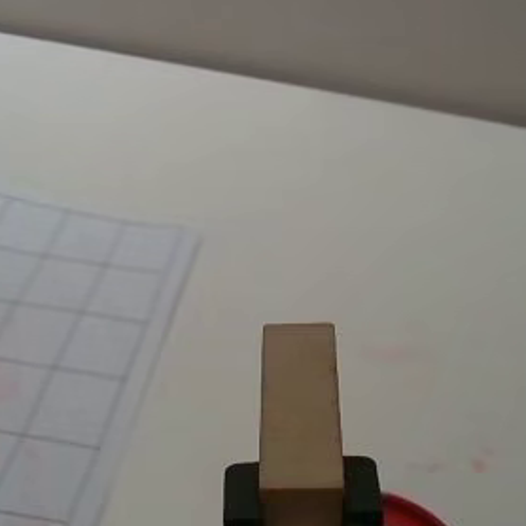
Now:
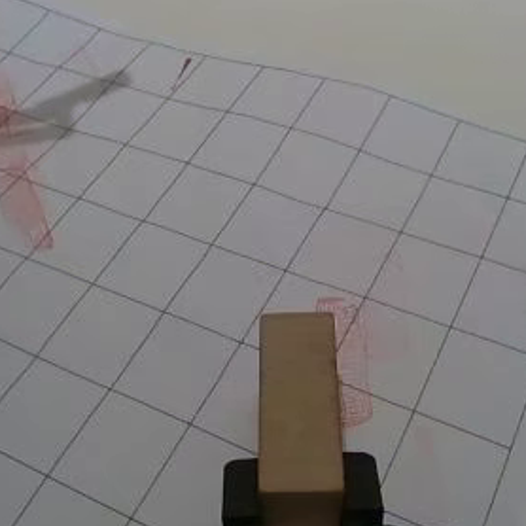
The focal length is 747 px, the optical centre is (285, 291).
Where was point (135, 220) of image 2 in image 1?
out of view
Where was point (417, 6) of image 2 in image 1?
[34, 129]
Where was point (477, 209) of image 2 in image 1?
[77, 276]
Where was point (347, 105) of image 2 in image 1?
out of view
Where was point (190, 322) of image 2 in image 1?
out of view
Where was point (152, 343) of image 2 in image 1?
out of view
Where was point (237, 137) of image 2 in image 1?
out of view
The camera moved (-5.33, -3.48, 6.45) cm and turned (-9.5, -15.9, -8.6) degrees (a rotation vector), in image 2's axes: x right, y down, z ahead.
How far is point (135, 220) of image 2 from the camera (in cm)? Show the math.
Same point in image 1: out of view, so can't triangulate
Estimated depth ≈ 23.9 cm
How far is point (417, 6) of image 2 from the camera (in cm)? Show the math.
Same point in image 1: (34, 129)
Lens distortion: small
With the camera's turn undone = (34, 129) rotated by (9.5, 15.9, 8.6) degrees = (279, -17)
Shift in x = 279 − 417 = -138 px
Pixels from centre = 279 − 285 = -6 px
Depth = (focal length × move right − pixels from centre × move ahead) ÷ shift = (747 × (-5.33) − (-6) × 6.45) ÷ (-138) = (-3981.51 − (-38.7)) ÷ (-138) = -3942.81 ÷ (-138) = 28.6 cm
